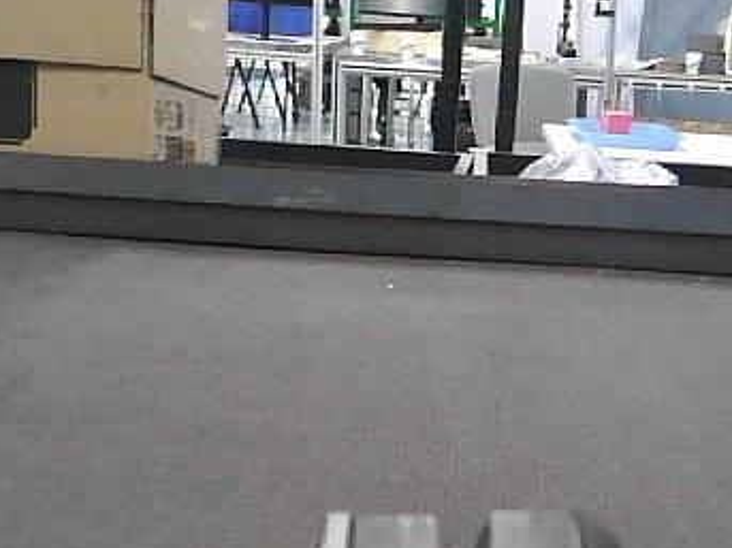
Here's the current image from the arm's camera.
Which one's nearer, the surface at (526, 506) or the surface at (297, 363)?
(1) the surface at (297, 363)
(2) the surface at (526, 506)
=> 2
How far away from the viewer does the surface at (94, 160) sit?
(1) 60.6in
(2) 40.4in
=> 2
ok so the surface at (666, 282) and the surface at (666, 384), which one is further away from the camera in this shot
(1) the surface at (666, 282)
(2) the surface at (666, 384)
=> 1
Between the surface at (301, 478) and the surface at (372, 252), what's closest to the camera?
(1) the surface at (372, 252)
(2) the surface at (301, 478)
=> 2
